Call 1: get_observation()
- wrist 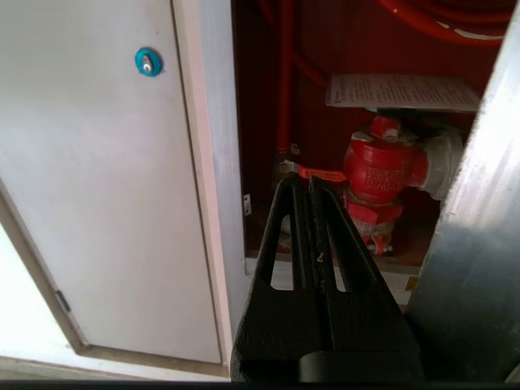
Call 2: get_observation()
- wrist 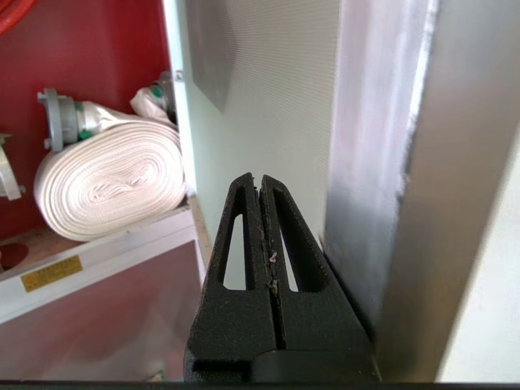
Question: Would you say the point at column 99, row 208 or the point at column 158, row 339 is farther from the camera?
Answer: the point at column 158, row 339

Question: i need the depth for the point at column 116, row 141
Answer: around 24.1 in

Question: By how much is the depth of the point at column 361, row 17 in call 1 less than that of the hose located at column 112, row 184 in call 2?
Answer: 5.0 in

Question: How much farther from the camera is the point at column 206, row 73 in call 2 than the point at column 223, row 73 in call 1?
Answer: 2.7 in

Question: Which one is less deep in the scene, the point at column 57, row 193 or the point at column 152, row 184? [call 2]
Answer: the point at column 57, row 193

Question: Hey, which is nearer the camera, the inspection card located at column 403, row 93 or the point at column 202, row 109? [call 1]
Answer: the inspection card located at column 403, row 93

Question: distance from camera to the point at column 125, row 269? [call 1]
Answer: around 39.7 in

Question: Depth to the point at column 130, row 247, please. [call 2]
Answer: around 25.6 in

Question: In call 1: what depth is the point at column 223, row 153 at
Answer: around 18.7 in

